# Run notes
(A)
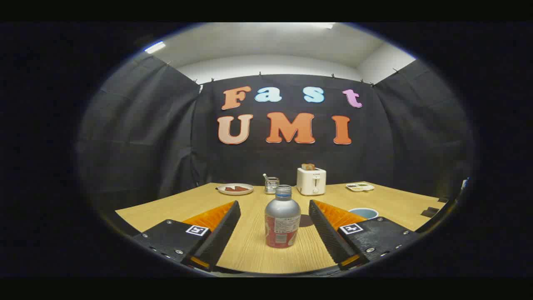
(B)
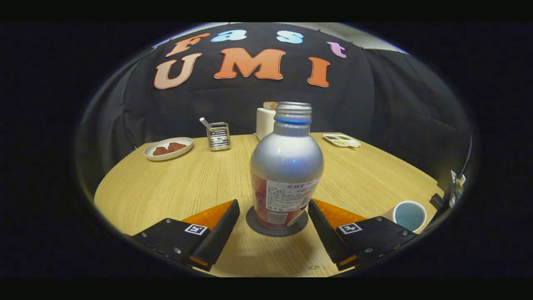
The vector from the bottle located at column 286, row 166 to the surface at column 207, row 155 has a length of 13 inches.
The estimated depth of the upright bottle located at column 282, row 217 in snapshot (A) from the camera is 8 inches.
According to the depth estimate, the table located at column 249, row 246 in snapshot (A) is 10 inches from the camera.
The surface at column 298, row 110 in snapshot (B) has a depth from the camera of 3 inches.
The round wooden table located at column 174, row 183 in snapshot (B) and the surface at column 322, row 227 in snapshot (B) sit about 11 inches from each other.
